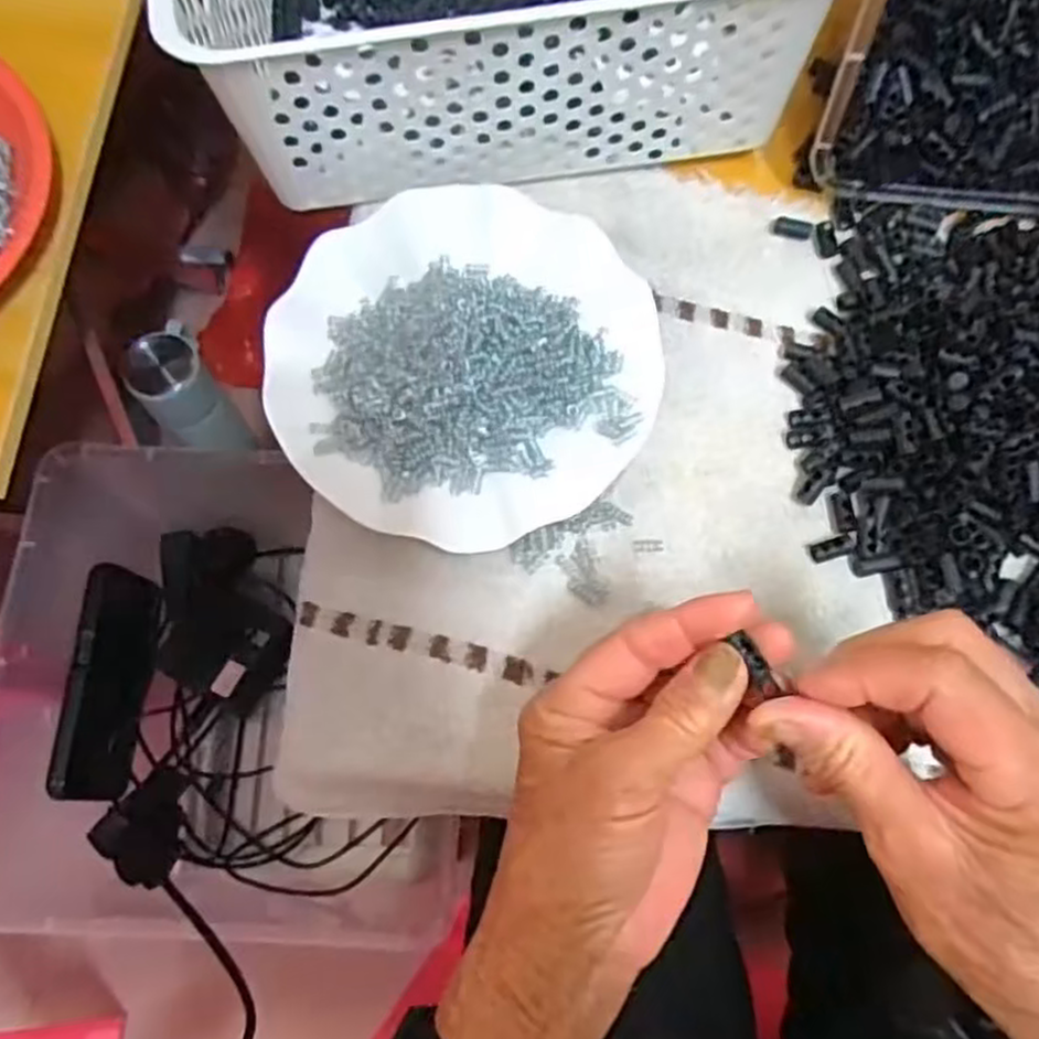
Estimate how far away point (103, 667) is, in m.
0.60
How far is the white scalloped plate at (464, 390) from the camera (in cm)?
40.3
